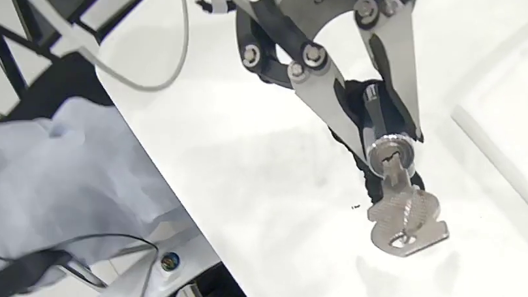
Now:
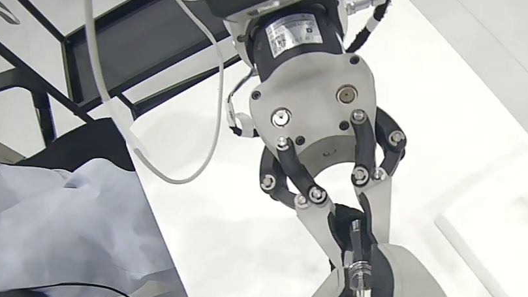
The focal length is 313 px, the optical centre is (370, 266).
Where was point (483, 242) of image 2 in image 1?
[509, 132]
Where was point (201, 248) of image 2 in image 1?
[204, 179]
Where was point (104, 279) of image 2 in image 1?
[116, 226]
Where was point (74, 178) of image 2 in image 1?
[56, 126]
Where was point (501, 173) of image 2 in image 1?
[527, 45]
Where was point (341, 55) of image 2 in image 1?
out of view
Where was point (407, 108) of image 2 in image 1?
out of view
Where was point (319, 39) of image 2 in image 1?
out of view
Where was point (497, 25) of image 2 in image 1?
out of view
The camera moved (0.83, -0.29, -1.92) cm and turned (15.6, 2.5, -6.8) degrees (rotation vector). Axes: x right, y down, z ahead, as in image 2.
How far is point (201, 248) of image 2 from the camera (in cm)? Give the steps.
In image 1: (204, 179)
Lens distortion: small
Without the rotation = (204, 179) rotated by (-15.6, -2.5, 6.8) degrees = (200, 246)
Disparity in y = 246 − 248 = -2 px, too small to triangulate
Estimated depth ≈ 49.3 cm
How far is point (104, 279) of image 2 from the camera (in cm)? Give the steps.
In image 1: (116, 226)
Lens distortion: too large to triangulate
Estimated depth ≈ 56.0 cm
